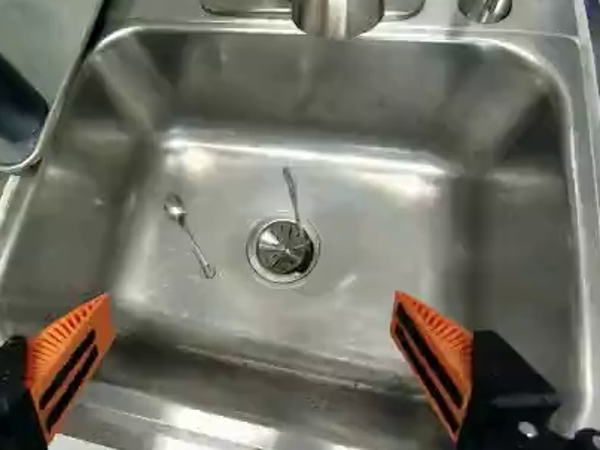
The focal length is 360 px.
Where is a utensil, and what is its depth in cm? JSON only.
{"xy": [173, 206], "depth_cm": 58.5}
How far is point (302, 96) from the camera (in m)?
0.502
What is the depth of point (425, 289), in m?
0.498
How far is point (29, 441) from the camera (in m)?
0.117
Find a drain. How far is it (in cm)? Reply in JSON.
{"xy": [283, 251], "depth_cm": 55.9}
